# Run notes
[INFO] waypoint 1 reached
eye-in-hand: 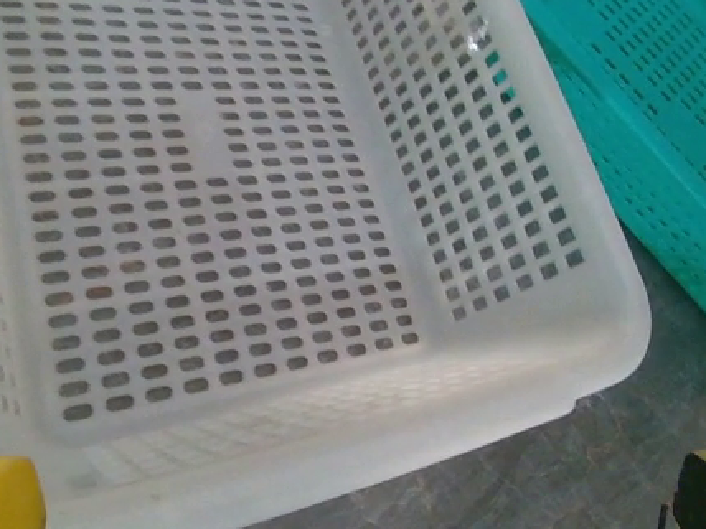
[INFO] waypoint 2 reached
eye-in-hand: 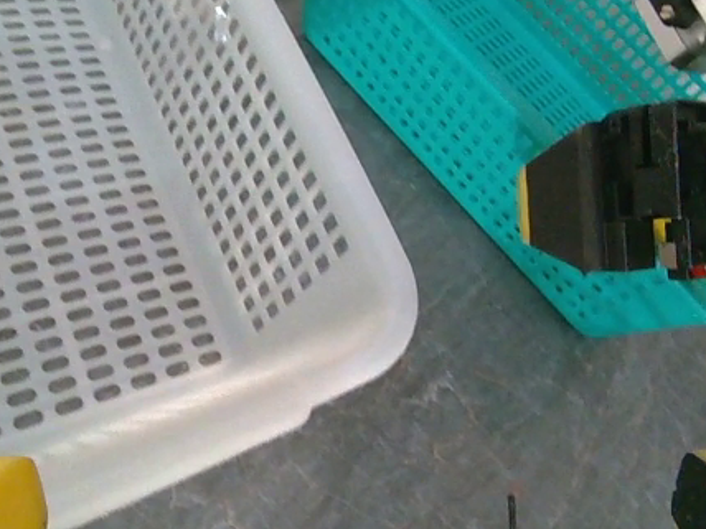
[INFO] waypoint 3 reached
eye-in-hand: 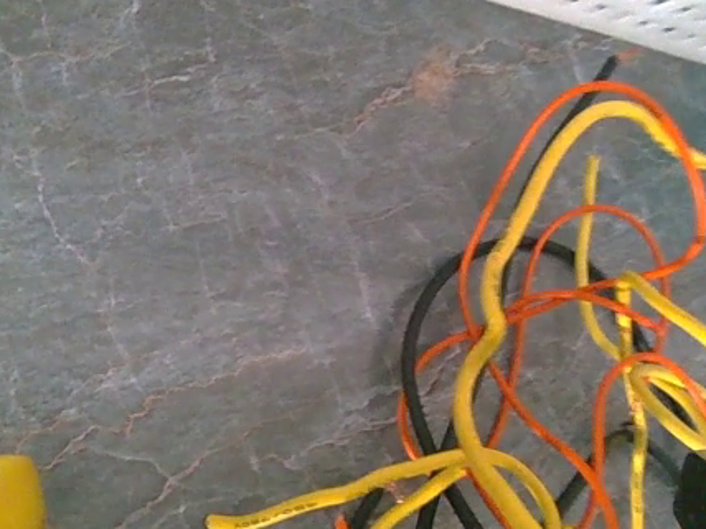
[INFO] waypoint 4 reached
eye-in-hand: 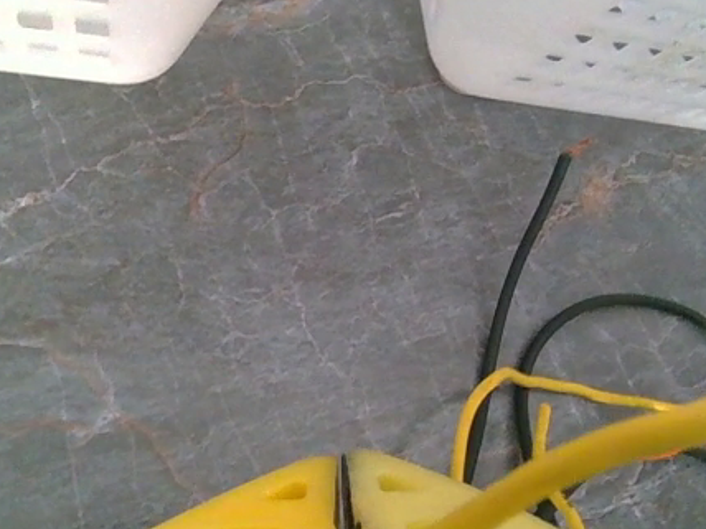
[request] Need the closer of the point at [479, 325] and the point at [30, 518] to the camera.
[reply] The point at [30, 518]
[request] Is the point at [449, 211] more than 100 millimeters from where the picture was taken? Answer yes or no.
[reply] Yes
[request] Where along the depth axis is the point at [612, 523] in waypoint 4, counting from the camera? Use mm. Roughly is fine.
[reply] Roughly 162 millimeters
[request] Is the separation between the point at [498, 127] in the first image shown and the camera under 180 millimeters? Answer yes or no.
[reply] No
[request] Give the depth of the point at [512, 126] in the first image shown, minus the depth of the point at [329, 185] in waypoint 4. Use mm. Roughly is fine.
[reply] 127 millimeters
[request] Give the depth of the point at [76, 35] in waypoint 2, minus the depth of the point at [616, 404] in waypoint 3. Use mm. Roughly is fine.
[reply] 172 millimeters
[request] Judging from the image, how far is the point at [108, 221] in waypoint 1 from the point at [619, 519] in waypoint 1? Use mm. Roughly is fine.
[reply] Roughly 302 millimeters
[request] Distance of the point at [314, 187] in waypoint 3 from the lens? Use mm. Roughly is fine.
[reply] Roughly 156 millimeters
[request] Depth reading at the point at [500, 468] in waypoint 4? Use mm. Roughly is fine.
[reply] Roughly 158 millimeters
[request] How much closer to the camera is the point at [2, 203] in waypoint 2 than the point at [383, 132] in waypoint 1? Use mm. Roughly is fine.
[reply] 69 millimeters
